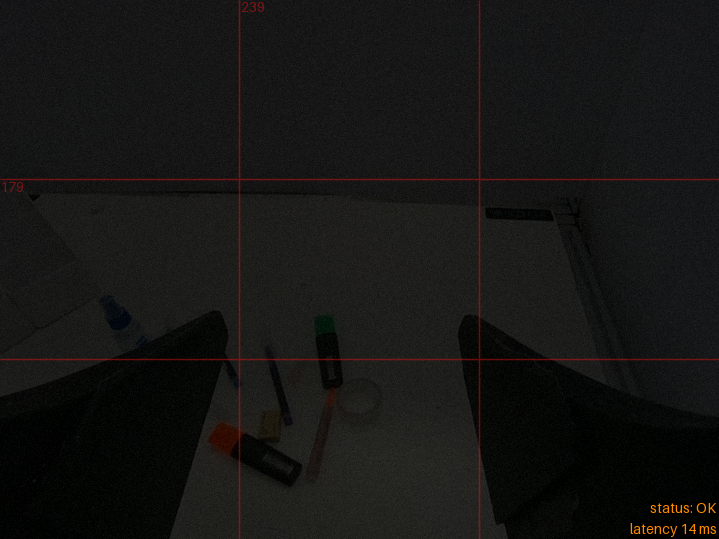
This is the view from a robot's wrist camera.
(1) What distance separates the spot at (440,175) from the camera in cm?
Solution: Approximately 78.3 centimeters.
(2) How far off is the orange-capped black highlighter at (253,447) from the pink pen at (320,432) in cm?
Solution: ~7.1 centimeters
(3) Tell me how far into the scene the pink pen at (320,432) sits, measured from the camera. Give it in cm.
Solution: Close to 47.0 centimeters.
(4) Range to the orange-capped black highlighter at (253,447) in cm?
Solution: I'd estimate 45.2 centimeters.
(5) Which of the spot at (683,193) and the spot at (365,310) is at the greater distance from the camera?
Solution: The spot at (365,310) sits farther back.
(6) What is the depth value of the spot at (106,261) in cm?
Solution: Somewhere near 71.2 centimeters.
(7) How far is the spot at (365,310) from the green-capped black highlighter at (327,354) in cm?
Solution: They're about 9.4 centimeters apart.
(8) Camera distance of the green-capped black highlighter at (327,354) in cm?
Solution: Approximately 53.7 centimeters.
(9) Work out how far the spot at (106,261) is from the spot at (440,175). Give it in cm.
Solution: Looks like 58.3 centimeters.
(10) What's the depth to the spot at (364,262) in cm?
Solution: About 67.4 centimeters from the camera.
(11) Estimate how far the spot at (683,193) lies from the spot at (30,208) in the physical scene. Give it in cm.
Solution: Best guess: 85.1 centimeters.
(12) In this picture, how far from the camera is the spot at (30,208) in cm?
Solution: 63.8 centimeters from the camera.
